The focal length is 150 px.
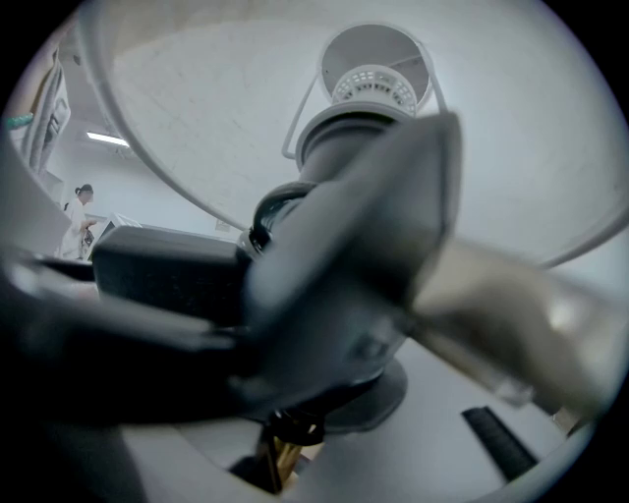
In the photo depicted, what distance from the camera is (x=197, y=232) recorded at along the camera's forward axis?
3526 mm
